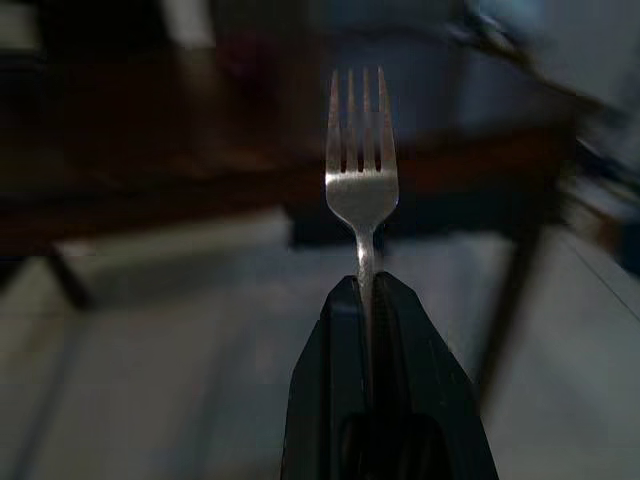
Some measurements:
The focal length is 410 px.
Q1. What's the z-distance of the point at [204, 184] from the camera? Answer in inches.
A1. 14.4 in

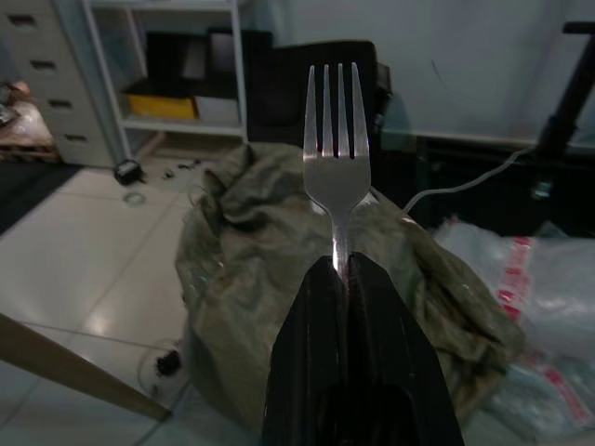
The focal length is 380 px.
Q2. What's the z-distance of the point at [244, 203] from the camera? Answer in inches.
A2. 26.0 in

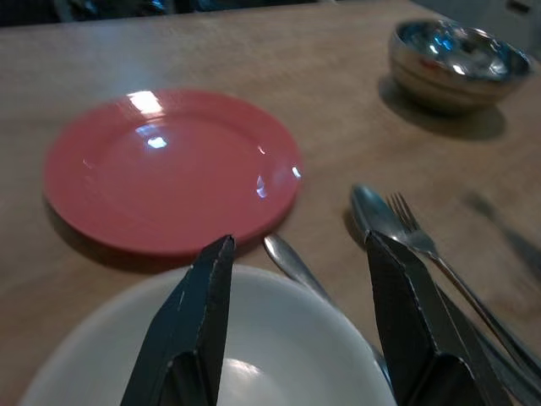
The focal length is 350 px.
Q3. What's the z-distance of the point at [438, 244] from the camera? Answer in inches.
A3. 10.1 in

